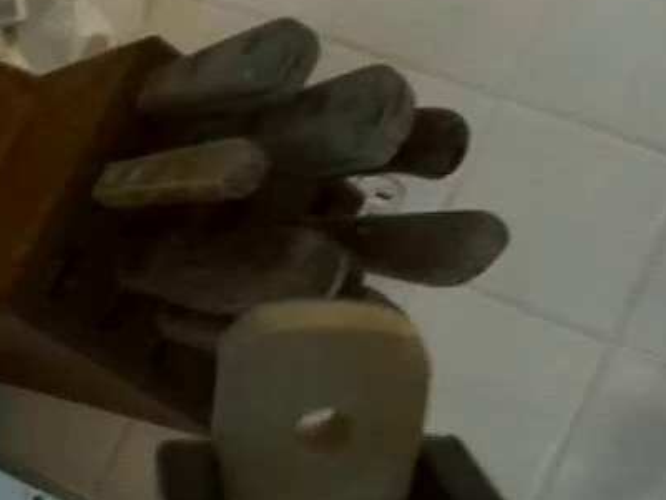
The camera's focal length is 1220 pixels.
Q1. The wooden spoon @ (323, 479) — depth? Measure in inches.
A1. Roughly 6.3 in

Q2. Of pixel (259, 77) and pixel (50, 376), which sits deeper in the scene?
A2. Pixel (50, 376)

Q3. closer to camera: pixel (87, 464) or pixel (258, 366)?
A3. Pixel (258, 366)

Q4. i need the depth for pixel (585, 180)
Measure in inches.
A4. Roughly 27.5 in

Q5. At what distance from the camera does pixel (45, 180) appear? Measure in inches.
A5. Roughly 17.2 in

